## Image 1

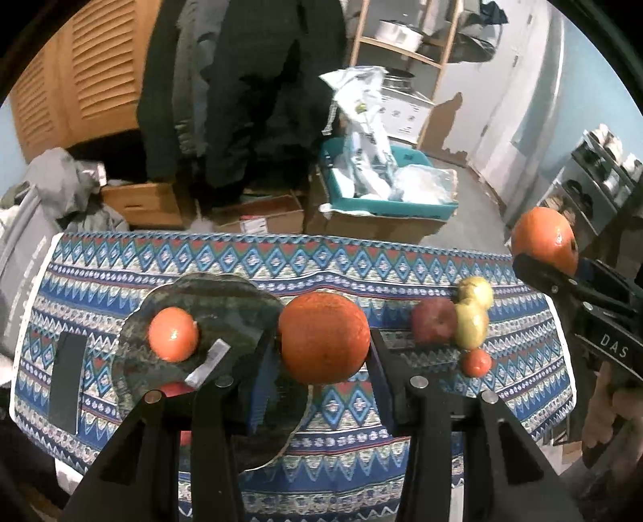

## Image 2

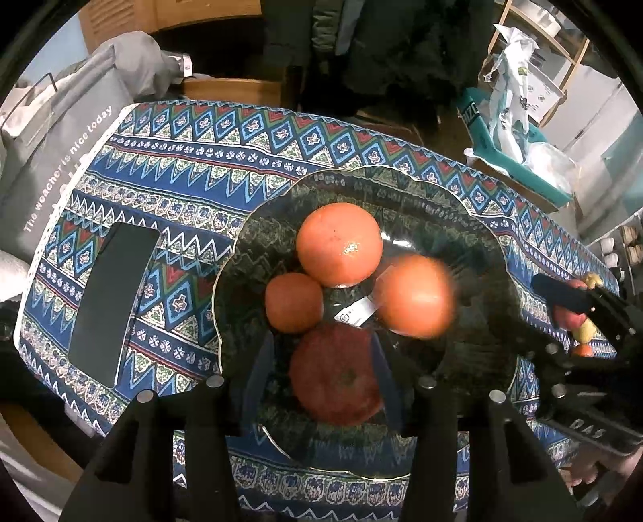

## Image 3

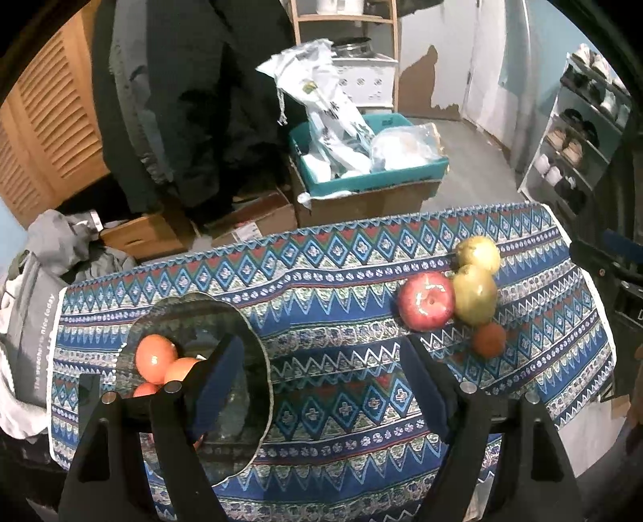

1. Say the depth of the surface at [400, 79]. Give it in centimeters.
116.3 cm
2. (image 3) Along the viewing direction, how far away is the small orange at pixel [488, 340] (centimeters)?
24.3 cm
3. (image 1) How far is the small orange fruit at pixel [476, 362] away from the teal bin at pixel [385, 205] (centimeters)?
37.8 cm
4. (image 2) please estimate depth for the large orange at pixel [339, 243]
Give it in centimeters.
16.9 cm
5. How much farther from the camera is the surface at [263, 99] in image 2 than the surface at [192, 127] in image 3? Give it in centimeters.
17.1 cm
